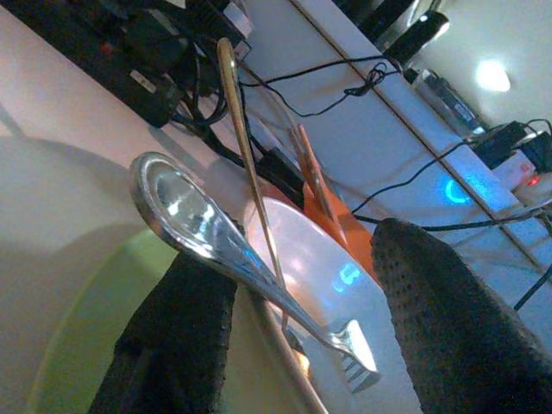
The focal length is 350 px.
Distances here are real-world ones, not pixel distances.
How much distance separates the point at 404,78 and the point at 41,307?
50.4 cm

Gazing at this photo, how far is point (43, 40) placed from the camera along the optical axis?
0.274 m

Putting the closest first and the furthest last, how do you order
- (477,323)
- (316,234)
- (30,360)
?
(477,323) → (30,360) → (316,234)

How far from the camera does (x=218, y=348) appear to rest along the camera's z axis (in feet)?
0.221

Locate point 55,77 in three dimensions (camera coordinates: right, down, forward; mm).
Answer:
(-160, -95, 251)

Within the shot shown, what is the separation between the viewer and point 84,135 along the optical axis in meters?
0.228

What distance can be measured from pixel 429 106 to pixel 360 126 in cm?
9.8

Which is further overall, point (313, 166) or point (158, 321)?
point (313, 166)

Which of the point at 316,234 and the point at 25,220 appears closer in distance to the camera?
the point at 25,220

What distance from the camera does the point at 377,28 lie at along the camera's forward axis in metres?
0.538

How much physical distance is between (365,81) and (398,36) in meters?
0.106

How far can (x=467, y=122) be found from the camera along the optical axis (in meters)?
0.450

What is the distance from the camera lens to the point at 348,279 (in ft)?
0.730

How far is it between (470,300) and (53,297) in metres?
0.137

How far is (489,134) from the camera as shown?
1.777ft

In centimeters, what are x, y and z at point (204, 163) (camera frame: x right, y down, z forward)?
(-7.4, -4.6, 35.9)

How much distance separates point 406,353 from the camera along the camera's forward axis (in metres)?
0.078

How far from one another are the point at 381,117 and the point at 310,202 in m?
0.255

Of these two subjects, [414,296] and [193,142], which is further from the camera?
[193,142]

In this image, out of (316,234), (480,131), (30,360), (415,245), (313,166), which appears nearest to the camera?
(415,245)

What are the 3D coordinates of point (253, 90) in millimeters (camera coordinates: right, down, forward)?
(-36, -184, 544)

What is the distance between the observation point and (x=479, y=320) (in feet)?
0.201

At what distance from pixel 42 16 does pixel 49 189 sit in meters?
0.183
